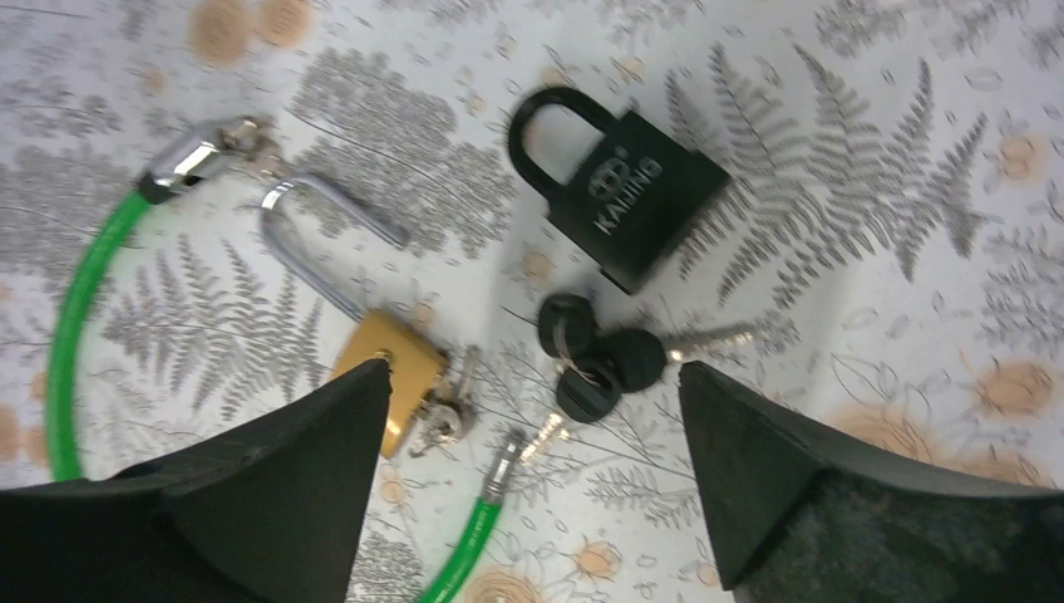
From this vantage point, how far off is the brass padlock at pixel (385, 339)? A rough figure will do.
25cm
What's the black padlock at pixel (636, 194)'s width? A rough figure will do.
5cm
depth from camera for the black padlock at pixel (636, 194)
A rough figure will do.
20cm
